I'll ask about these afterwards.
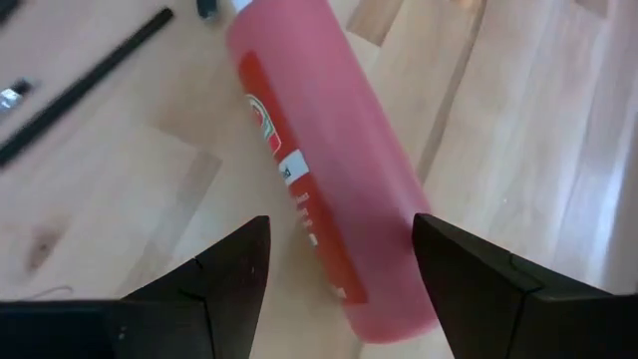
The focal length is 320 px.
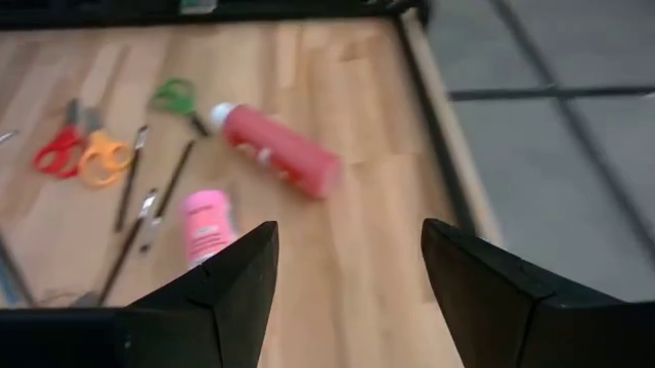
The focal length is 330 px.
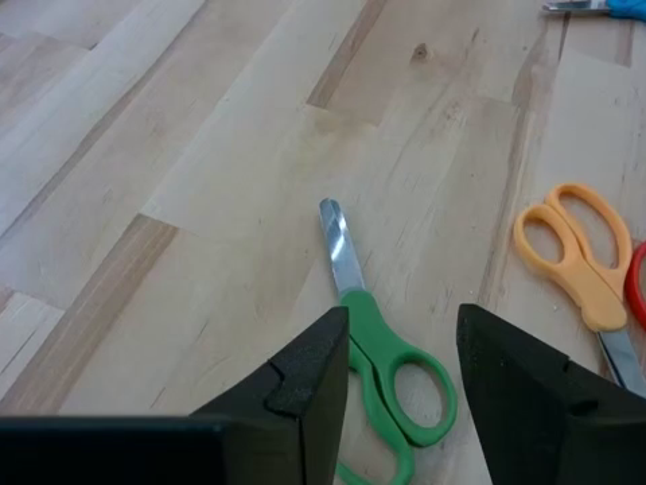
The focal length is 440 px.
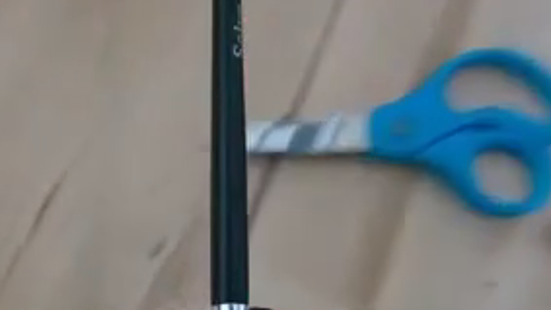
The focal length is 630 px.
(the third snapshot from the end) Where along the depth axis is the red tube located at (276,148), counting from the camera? 14.1 inches
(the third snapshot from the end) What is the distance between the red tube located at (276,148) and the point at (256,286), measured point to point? 11.2 inches
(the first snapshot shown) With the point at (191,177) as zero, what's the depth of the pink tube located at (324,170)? -1.2 inches
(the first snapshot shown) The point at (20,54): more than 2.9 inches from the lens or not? Yes
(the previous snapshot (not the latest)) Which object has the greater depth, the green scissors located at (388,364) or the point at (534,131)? The point at (534,131)
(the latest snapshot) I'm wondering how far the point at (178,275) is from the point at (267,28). 3.4 inches
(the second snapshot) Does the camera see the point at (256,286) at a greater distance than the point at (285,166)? No
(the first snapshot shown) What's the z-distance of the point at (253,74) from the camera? 5.1 inches
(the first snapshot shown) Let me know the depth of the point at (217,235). 6.0 inches
